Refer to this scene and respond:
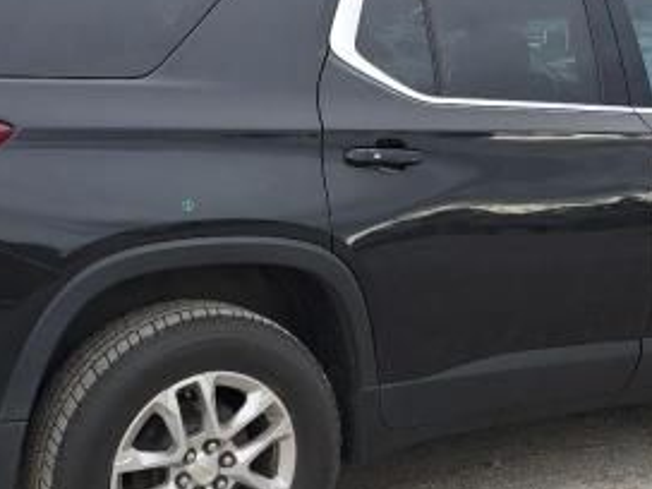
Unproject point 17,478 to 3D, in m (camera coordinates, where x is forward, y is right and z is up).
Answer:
(2.95, -0.73, -0.55)

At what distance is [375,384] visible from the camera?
3349mm

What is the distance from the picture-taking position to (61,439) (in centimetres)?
285

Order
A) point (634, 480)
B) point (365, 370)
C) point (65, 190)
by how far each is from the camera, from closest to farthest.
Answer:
point (65, 190) → point (365, 370) → point (634, 480)

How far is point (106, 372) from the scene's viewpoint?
9.42 ft

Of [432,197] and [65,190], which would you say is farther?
[432,197]

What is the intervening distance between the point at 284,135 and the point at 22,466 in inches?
40.1

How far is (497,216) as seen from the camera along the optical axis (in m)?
3.45

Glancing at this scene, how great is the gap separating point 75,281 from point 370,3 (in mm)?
1137

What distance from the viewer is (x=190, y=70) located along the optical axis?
3042mm

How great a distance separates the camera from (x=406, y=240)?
3.29m

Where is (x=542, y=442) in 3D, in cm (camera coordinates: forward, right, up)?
(452, 79, -72)

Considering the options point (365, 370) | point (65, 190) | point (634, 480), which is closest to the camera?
point (65, 190)

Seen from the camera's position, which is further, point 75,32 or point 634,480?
point 634,480

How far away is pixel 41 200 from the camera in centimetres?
278

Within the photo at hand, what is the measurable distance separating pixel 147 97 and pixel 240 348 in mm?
642

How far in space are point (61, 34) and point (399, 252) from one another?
1.02 meters

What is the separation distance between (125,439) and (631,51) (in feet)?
6.60

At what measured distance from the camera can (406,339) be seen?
3.37 meters

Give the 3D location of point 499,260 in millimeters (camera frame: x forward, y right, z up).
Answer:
(3479, 485, -44)

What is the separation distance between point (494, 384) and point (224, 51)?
124 centimetres

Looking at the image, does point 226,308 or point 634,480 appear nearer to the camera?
point 226,308

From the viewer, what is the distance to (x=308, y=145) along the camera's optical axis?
3142 mm
